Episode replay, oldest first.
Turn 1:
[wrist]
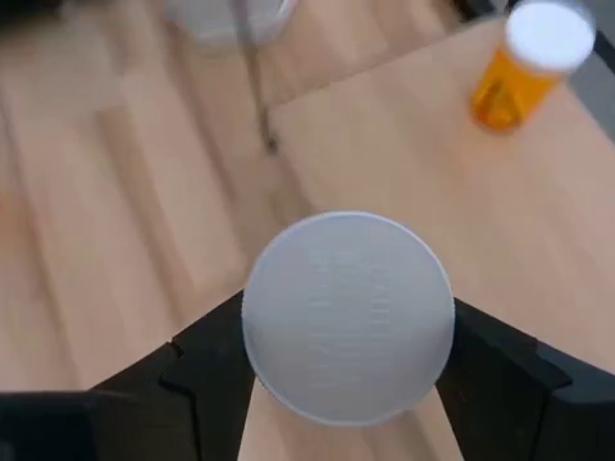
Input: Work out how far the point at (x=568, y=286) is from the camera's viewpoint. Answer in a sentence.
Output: The point at (x=568, y=286) sits about 241 mm away.
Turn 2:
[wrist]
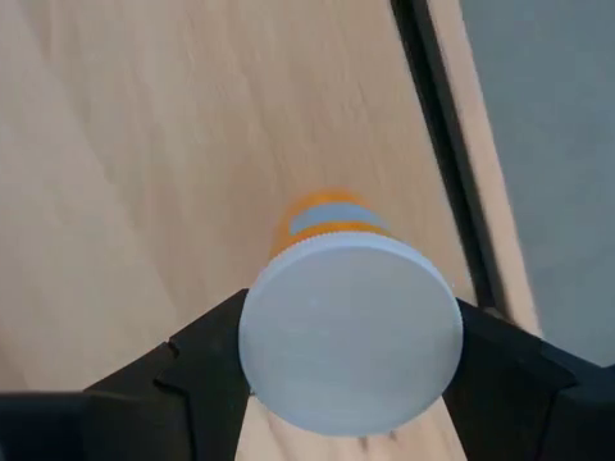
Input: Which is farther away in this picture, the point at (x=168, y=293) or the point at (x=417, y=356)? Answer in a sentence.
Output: The point at (x=168, y=293) is more distant.
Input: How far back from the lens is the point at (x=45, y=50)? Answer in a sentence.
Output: It's 153 mm away.
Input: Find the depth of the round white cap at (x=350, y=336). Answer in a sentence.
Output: It's about 82 mm away.
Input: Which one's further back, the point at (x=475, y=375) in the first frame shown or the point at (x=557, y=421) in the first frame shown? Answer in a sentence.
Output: I'd go with the point at (x=475, y=375) in the first frame shown.
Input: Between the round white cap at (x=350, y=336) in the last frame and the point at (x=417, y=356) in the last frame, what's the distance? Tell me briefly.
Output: Around 14 mm, point to point.
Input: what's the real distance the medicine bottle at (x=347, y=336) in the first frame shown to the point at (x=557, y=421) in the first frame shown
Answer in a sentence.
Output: They're about 39 mm apart.
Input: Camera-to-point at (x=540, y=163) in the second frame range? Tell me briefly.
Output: Estimated at 1097 mm.
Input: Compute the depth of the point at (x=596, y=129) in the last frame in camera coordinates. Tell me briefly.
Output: 1084 mm, roughly.
